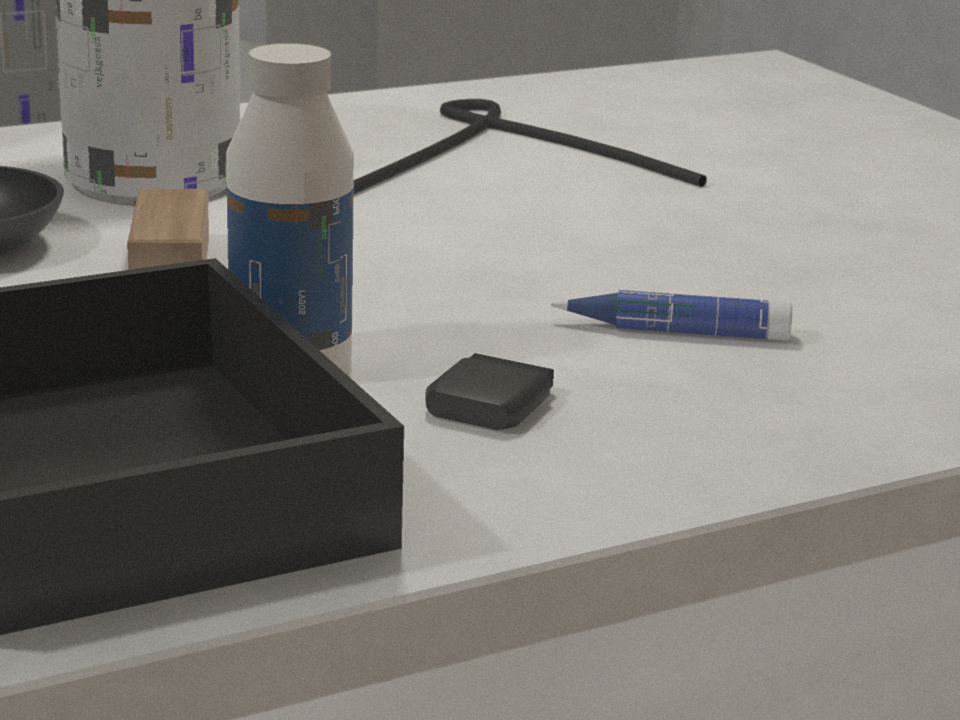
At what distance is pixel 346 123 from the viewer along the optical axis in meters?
1.082

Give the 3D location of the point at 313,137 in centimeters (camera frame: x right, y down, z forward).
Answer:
(-6.1, -8.2, 70.8)

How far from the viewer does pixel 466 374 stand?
727mm

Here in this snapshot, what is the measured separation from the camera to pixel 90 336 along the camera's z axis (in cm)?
72.4

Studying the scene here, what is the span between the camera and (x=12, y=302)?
705 millimetres

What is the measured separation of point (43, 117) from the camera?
311.8cm

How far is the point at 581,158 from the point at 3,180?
310mm

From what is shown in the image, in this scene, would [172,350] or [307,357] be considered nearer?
[307,357]

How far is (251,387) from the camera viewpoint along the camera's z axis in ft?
2.342

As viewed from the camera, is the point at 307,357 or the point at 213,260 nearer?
the point at 307,357

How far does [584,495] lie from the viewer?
66.4 centimetres

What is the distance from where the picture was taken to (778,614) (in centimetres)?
205.3

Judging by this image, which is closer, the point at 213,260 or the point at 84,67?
the point at 213,260

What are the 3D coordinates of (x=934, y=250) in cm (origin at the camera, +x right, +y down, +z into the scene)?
(21.6, -5.2, 91.6)

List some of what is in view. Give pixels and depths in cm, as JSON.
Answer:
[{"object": "bottle", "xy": [294, 197], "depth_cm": 70.9}, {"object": "block", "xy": [168, 227], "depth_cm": 82.9}]

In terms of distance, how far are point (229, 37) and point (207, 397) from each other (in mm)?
268

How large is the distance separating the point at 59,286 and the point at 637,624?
1385 millimetres

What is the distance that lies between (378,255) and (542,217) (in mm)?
100
